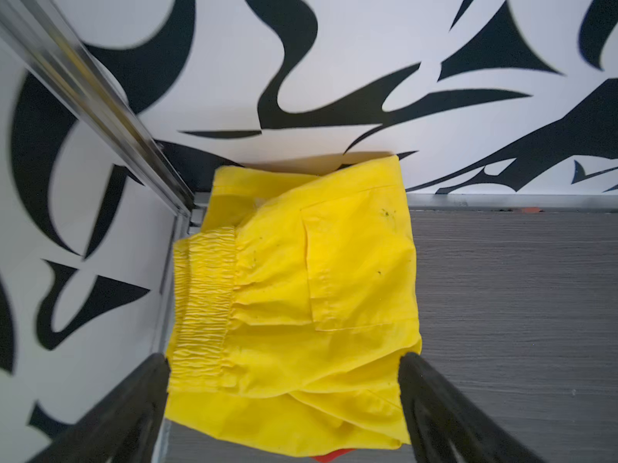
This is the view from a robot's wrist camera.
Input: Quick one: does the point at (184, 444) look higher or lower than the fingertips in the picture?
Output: lower
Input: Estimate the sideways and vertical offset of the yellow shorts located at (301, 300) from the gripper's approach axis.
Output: right by 3.0 centimeters, then down by 12.1 centimeters
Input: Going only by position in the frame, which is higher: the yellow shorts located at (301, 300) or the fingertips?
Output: the yellow shorts located at (301, 300)
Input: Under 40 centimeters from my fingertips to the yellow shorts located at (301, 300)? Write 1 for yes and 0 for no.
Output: 1
